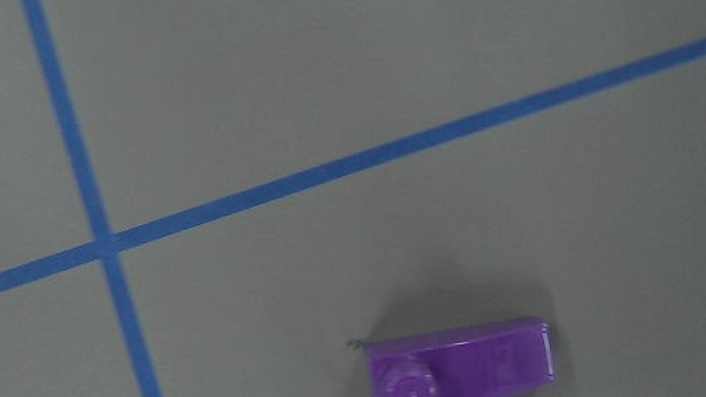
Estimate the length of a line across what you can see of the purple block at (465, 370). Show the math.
Real size ≈ 9.4 cm
Endpoints: (370, 385), (553, 357)
Size in the image = √((553 - 370)² + (385 - 357)²) = 185 px
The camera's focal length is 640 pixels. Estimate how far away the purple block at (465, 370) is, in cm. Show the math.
Depth = focal length · real size / size in the image = 640 · 9.4 / 185 = 32.5 cm
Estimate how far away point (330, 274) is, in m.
0.343
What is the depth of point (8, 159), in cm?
33.8
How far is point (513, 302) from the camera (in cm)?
34.6
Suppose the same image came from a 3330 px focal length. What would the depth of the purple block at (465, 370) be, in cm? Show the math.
Depth = focal length · real size / size in the image = 3330 · 9.4 / 185 = 169.2 cm
